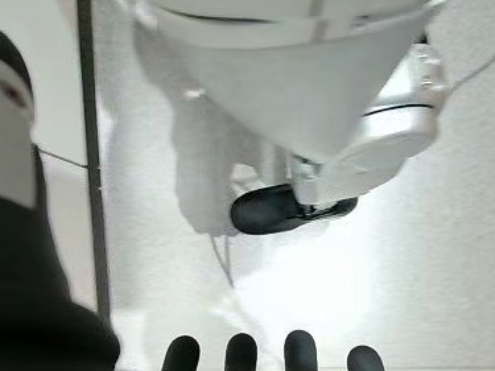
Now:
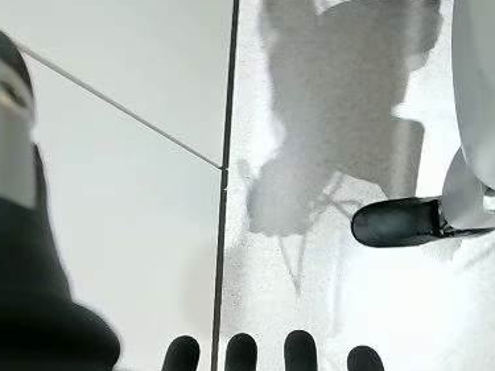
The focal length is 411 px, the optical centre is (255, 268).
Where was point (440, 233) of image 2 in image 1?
[306, 215]
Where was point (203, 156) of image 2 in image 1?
[63, 157]
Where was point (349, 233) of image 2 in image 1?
[229, 223]
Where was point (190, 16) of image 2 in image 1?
[20, 9]
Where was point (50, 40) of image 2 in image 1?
out of view
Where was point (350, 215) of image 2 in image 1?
[228, 206]
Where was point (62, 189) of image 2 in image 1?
out of view
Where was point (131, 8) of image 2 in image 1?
out of view
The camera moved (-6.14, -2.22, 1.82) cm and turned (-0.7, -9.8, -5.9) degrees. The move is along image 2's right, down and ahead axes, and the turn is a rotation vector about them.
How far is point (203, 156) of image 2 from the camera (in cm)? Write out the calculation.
In image 1: (63, 157)
Lens distortion: small
Corrected for the turn = (63, 157) rotated by (0.7, 9.8, 5.9) degrees = (154, 144)
Disparity in x = 154 - 203 = -49 px
Pixels from centre = 154 - 255 = -101 px
Depth = (focal length * move right - pixels from centre * move ahead) / disparity = (411 * (-6.14) - (-101) * 1.82) / (-49) = (-2523.54 - (-183.82)) / (-49) = -2339.72 / (-49) = 47.7 cm
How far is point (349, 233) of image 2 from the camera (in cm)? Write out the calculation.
In image 1: (229, 223)
Lens distortion: small
Corrected for the turn = (229, 223) rotated by (0.7, 9.8, 5.9) degrees = (304, 219)
Disparity in x = 304 - 349 = -45 px
Pixels from centre = 304 - 255 = 49 px
Depth = (focal length * move right - pixels from centre * move ahead) / disparity = (411 * (-6.14) - 49 * 1.82) / (-45) = (-2523.54 - 89.18) / (-45) = -2612.72 / (-45) = 58.1 cm
